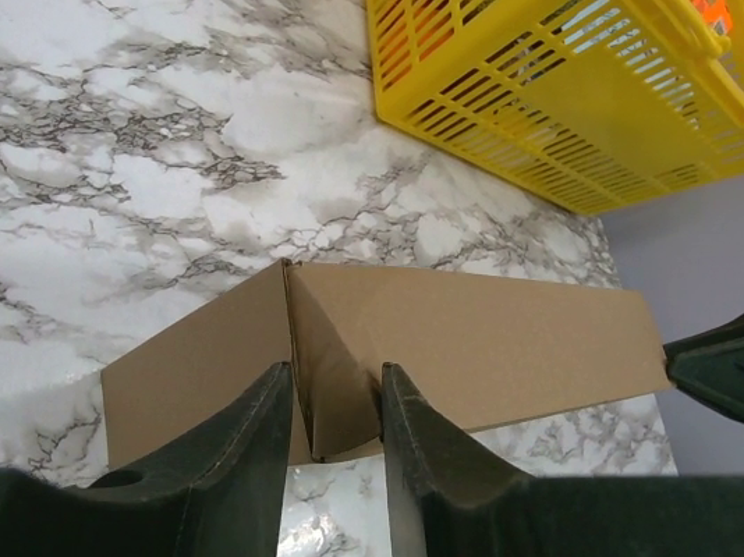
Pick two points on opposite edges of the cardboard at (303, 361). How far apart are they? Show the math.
True span ≈ 31.0 cm
Opposite edges: (103, 381), (654, 326)
Span in pixels = √((654 - 103)² + (381 - 326)²) = 554 px
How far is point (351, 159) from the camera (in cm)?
46.8
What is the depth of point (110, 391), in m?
0.28
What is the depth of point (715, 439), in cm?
74.0
